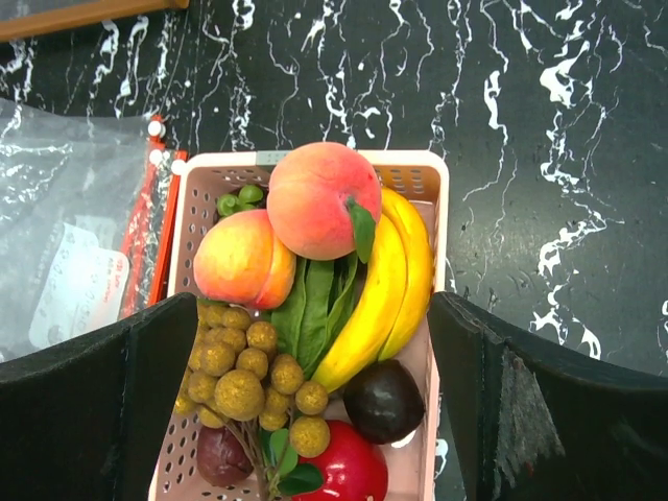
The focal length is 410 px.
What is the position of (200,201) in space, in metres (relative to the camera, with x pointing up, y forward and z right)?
(0.044, 0.348, -0.114)

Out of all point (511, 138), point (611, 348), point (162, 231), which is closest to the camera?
point (611, 348)

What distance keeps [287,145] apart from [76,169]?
9.99 inches

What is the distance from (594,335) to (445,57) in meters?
0.268

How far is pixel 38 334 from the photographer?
0.448 m

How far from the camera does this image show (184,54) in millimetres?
441

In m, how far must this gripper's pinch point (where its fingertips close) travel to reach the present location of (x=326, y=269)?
0.173

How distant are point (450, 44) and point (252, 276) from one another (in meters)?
0.277

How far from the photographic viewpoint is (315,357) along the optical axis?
0.310 m

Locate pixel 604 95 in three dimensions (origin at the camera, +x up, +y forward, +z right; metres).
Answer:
(0.131, 0.334, 0.222)

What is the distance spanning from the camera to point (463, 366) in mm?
113

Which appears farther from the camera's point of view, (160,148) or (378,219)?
(160,148)

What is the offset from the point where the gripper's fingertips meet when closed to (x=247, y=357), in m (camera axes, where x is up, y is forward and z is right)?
(-0.049, 0.111, -0.047)

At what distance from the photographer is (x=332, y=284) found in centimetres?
33.9

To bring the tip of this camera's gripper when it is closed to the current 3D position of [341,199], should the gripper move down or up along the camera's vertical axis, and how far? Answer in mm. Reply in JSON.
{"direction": "up", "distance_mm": 50}

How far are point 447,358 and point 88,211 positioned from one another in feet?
1.486

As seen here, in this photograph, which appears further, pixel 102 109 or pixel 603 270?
pixel 102 109

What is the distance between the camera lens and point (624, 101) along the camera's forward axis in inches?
12.98

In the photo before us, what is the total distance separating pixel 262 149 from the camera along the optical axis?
0.407 metres

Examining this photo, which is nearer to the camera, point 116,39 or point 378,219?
point 378,219

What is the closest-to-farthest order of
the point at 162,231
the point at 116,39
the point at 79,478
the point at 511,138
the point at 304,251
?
the point at 79,478, the point at 304,251, the point at 511,138, the point at 162,231, the point at 116,39

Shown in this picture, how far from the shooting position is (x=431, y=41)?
1.229 ft

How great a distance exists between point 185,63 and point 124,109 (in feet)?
0.284

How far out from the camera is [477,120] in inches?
14.09

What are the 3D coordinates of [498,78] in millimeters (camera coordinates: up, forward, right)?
(154, 357, 143)

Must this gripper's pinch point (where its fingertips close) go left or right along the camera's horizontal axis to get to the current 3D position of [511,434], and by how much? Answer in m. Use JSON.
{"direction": "right", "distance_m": 0.045}

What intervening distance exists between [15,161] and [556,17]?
1.948 feet
